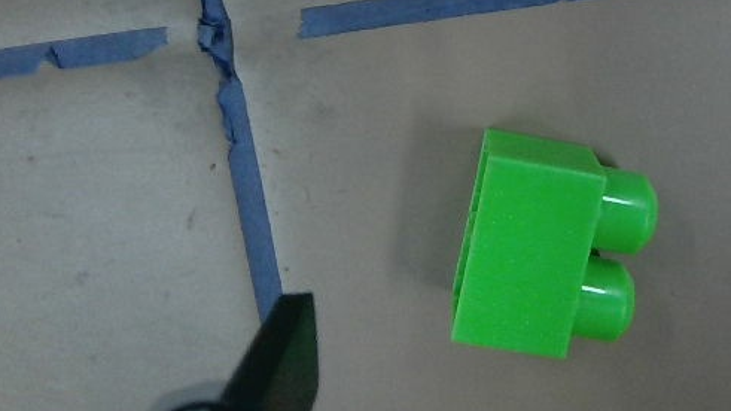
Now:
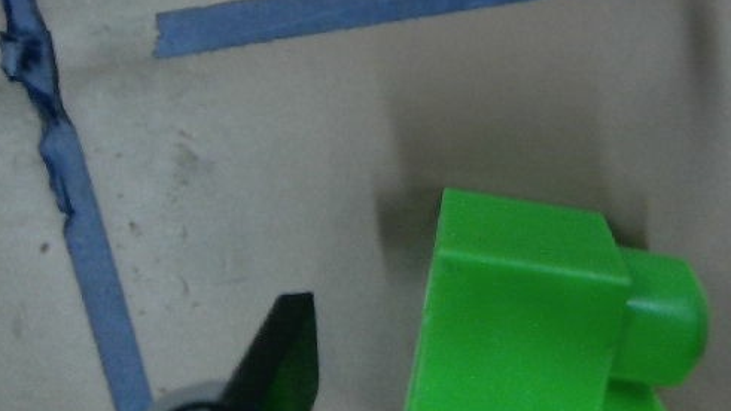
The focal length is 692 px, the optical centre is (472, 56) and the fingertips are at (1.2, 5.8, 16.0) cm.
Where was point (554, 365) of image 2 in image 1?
[558, 233]
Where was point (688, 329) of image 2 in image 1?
[644, 216]
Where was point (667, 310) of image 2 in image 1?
[630, 202]
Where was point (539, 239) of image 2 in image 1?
[549, 154]
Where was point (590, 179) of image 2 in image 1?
[581, 124]
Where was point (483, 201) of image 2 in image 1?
[511, 135]
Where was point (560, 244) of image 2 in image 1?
[562, 156]
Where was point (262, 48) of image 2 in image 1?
[370, 32]
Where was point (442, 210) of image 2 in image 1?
[485, 139]
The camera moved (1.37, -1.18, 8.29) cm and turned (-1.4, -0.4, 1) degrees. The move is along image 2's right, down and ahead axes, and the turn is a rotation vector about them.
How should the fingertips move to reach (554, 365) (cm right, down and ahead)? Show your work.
Match in image 1: (558, 233)
Lens distortion: small
Without the rotation = (558, 233) rotated by (1.4, 0.4, -1) degrees = (565, 214)
Parallax in y = 214 - 365 = -151 px
Pixels from centre = 214 - 56 = 158 px
Depth = (focal length × move down - pixels from centre × move ahead) / parallax = (692 × (-1.18) - 158 × 8.29) / (-151) = (-816.56 - 1309.82) / (-151) = -2126.38 / (-151) = 14.1 cm
Right of the camera = (x - centre x) × depth / focal length = (554 - 472) × 14.1 / 692 = 1.7 cm
Down from the camera = (y - centre y) × depth / focal length = (365 - 56) × 14.1 / 692 = 6.3 cm
From the fingertips = (right, down, depth) - fingertips = (1.7, 6.3, 14.1) - (1.2, 5.8, 16.0) = (0.5, 0.5, -1.9) cm
Between the fingers? yes
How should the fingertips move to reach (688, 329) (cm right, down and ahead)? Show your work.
Match in image 1: (644, 216)
Lens distortion: small
Without the rotation = (644, 216) rotated by (1.4, 0.4, -1) degrees = (651, 196)
Parallax in y = 196 - 329 = -133 px
Pixels from centre = 196 - 56 = 140 px
Depth = (focal length × move down - pixels from centre × move ahead) / parallax = (692 × (-1.18) - 140 × 8.29) / (-133) = (-816.56 - 1160.6) / (-133) = -1977.16 / (-133) = 14.9 cm
Right of the camera = (x - centre x) × depth / focal length = (688 - 472) × 14.9 / 692 = 4.7 cm
Down from the camera = (y - centre y) × depth / focal length = (329 - 56) × 14.9 / 692 = 5.9 cm
From the fingertips = (right, down, depth) - fingertips = (4.7, 5.9, 14.9) - (1.2, 5.8, 16.0) = (3.5, 0.1, -1.1) cm
Between the fingers? maybe
